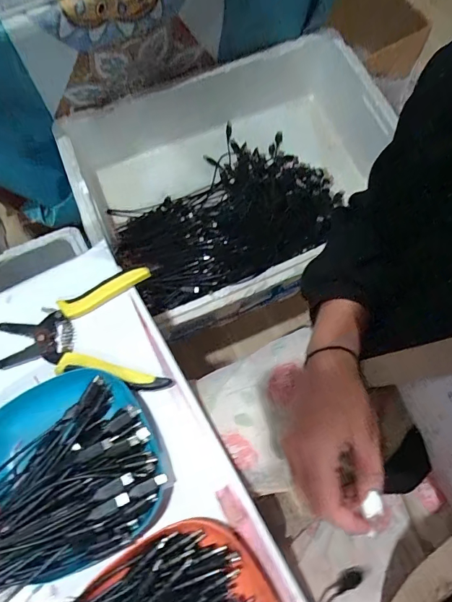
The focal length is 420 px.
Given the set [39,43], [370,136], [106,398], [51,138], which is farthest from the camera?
[370,136]

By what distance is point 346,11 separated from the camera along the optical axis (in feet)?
2.583

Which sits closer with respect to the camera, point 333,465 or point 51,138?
point 333,465

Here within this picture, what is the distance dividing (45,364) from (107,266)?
0.357ft

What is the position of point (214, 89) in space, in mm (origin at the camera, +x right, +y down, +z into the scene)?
(-22, -415, 826)

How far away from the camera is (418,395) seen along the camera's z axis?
30.5cm

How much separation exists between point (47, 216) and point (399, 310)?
671 mm

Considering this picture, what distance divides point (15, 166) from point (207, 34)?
0.404m

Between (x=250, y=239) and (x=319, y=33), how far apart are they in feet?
1.413

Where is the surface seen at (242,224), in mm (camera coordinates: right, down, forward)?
(30, -134, 739)

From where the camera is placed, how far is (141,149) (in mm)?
867

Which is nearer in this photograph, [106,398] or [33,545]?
[33,545]

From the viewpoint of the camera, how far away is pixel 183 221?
2.292 feet

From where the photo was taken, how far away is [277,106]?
2.965ft

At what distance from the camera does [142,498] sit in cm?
31.4

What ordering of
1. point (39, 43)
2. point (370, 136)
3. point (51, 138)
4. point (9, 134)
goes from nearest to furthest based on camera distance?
point (39, 43)
point (9, 134)
point (51, 138)
point (370, 136)

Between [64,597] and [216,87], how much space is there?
0.825m

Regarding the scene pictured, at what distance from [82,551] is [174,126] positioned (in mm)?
765

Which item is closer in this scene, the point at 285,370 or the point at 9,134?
the point at 285,370

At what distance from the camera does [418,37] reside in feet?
3.081

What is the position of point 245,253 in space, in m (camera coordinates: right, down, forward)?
(0.033, -0.083, 0.735)

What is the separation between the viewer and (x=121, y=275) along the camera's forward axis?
1.306 ft

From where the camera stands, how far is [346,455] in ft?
1.022
